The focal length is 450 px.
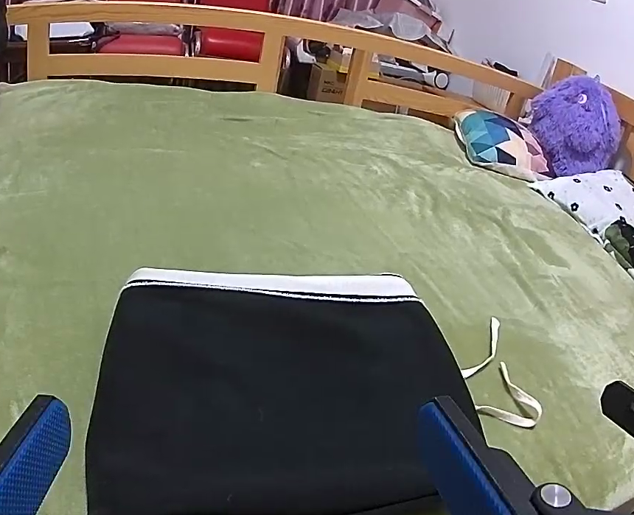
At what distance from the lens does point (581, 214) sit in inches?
43.72

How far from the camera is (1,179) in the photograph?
61.4 cm

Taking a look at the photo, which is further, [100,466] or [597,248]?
[597,248]

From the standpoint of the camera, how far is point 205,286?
436 mm

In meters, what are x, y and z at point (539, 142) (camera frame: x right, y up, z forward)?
(0.795, 0.402, 1.433)

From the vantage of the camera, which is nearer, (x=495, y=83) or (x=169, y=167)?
(x=169, y=167)

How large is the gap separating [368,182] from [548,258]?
40.4cm

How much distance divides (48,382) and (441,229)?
686mm

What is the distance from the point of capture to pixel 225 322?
409mm

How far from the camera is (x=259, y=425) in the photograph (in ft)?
1.096

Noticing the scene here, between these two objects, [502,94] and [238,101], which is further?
[502,94]

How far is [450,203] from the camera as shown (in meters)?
0.920

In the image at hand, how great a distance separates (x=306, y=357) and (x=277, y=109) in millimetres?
887

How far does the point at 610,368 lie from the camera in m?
0.587

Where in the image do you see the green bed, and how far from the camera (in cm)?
(177, 176), 74.8 cm

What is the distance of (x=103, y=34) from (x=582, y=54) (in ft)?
6.640

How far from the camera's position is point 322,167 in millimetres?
915

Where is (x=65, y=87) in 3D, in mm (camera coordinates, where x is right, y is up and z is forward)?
(-634, 455, 988)
